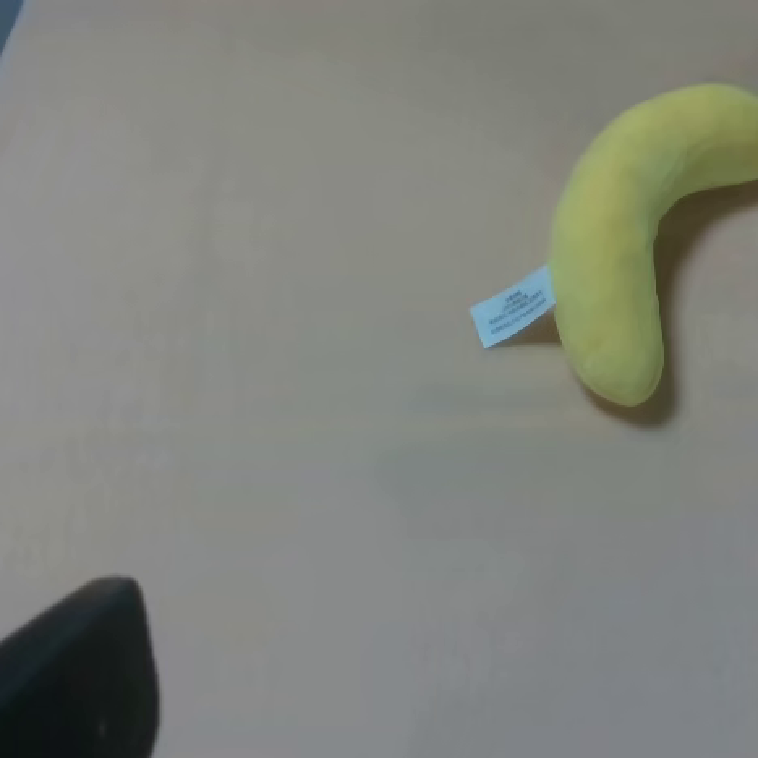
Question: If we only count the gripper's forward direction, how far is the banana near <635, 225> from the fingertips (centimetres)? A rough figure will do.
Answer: Estimated 29 centimetres.

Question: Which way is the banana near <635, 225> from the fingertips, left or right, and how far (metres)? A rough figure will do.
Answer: Maybe 0.05 metres to the right.

